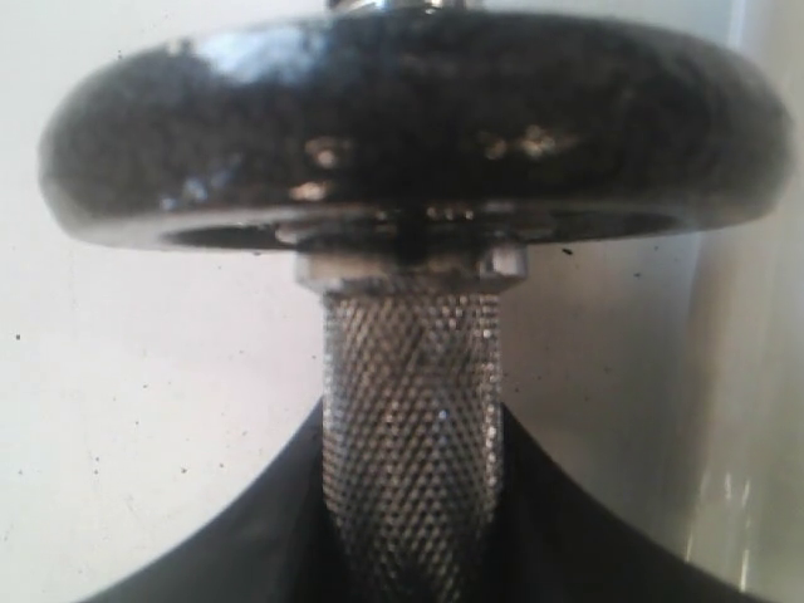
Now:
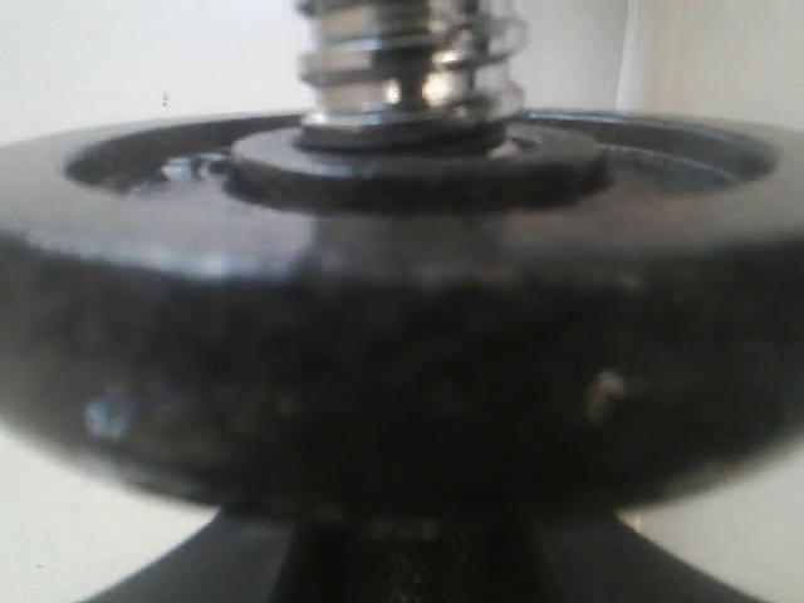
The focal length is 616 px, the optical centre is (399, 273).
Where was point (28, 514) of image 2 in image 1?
out of view
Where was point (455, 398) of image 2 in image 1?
moved
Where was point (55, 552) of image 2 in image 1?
out of view
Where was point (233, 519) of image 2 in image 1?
on the gripper
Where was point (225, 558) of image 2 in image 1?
on the gripper
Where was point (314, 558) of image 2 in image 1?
on the gripper
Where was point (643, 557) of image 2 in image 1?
on the gripper
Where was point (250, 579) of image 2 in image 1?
on the gripper
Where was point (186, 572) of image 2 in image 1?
on the gripper
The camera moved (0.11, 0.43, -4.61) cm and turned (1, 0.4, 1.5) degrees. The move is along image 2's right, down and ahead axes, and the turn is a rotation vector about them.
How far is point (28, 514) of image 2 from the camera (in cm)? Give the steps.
In image 1: out of view, so can't triangulate
Depth by eye: about 23.0 cm
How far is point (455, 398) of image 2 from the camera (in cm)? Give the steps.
In image 1: it moved, so can't triangulate
Depth by eye: about 5.5 cm
